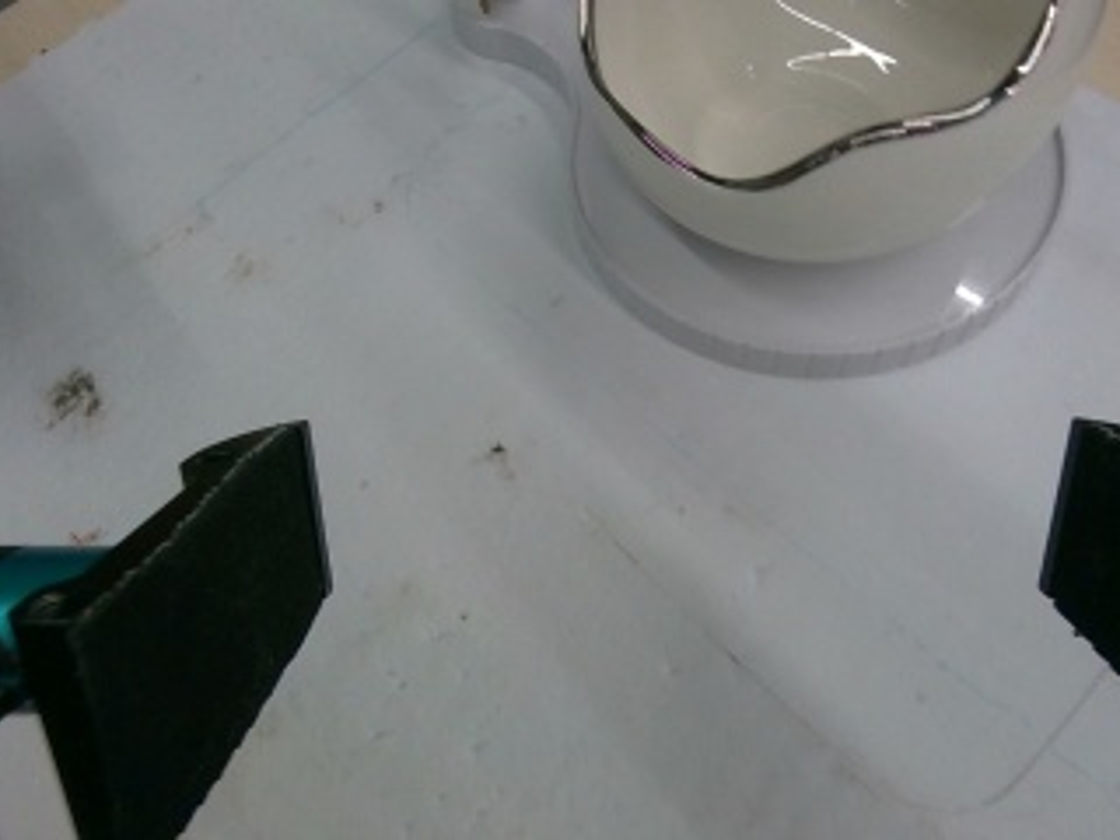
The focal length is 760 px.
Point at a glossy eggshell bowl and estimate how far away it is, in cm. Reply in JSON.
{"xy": [775, 106], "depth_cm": 26.5}
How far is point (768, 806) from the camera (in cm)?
19.4
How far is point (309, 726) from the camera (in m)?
0.21
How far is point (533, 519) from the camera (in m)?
0.23
